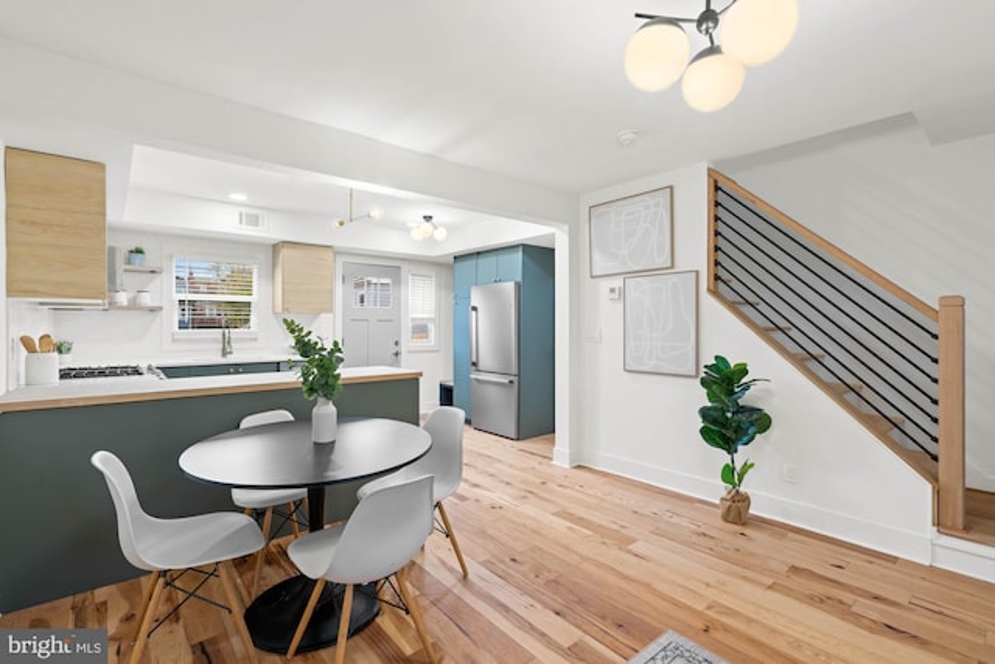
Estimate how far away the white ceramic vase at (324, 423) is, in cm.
216.4
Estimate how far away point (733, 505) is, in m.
3.104
